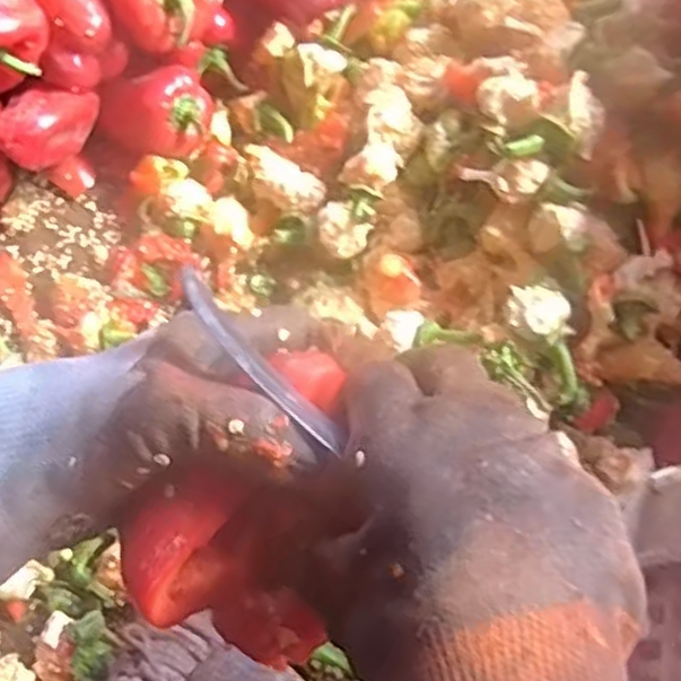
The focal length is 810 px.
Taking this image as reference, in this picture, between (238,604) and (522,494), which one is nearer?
(522,494)

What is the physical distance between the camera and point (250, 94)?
609mm

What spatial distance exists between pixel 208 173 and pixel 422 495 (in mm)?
441

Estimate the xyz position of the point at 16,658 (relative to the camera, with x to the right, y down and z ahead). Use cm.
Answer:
(-20.8, 20.5, 48.6)

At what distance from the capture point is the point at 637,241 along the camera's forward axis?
0.56 m

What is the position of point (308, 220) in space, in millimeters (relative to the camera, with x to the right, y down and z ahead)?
(-25, -83, 570)

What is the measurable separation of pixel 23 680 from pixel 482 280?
397 mm

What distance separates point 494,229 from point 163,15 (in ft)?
0.85

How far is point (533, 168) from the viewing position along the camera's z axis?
0.52 metres

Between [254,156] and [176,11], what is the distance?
0.11 m

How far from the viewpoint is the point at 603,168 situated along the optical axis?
54.0 centimetres

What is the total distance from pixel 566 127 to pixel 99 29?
0.975 feet

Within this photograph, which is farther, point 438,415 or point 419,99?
point 419,99

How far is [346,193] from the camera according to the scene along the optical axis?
0.56 metres

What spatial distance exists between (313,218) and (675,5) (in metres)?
0.26

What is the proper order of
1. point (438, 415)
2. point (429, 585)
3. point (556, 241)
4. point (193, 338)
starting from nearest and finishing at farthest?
1. point (429, 585)
2. point (438, 415)
3. point (193, 338)
4. point (556, 241)

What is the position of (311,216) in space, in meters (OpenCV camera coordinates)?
(-0.023, -0.086, 0.573)

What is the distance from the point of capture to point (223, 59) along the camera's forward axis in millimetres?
607

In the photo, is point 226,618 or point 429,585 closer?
point 429,585

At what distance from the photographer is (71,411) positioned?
225mm

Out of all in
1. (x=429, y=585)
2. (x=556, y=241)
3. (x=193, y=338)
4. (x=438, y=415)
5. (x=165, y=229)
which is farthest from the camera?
(x=165, y=229)

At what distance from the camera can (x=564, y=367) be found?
0.53 m

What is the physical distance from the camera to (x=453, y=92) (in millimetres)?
558
